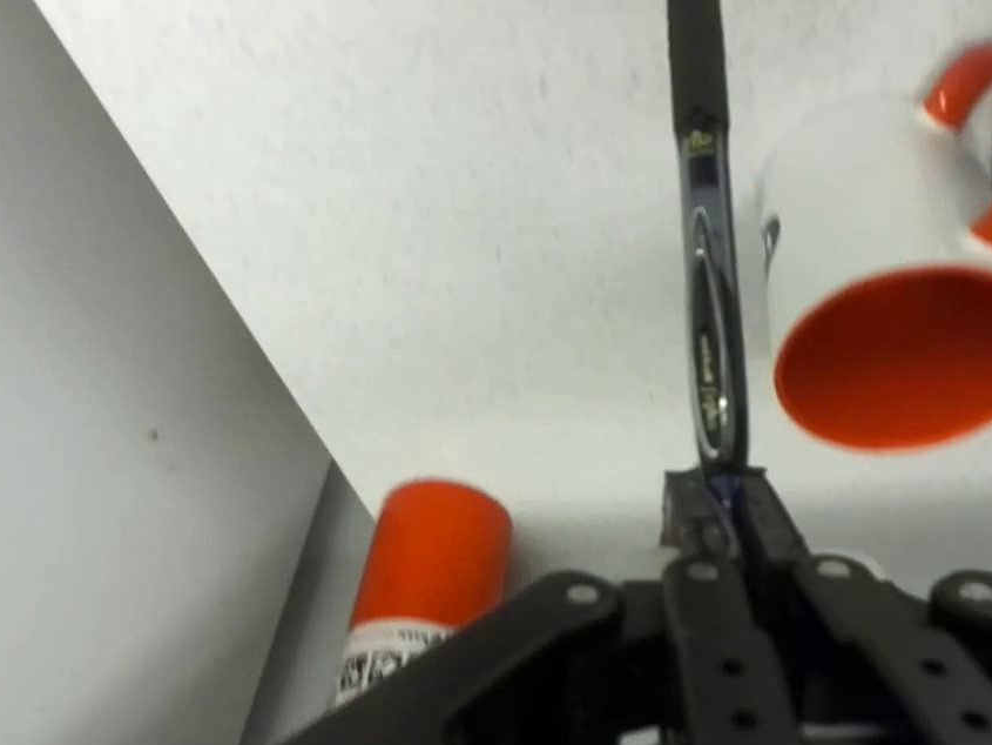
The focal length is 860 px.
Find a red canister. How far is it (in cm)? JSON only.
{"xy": [445, 554], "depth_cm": 48.6}
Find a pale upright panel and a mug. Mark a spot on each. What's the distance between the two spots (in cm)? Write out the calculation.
Pale upright panel: pixel (34, 495), depth ≈ 38.5 cm
Mug: pixel (874, 212), depth ≈ 27.0 cm
Difference in the image plane ≈ 34.7 cm
Depth difference = 38.5 - 27.0 = 11.5 cm
Distance = √(difference in the image plane² + depth difference²) = √(34.7² + 11.5²) = 36.6 cm
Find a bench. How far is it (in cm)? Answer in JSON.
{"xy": [504, 236], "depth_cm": 37.7}
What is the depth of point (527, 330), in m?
0.418
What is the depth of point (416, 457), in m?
0.504
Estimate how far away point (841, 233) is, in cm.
27.3
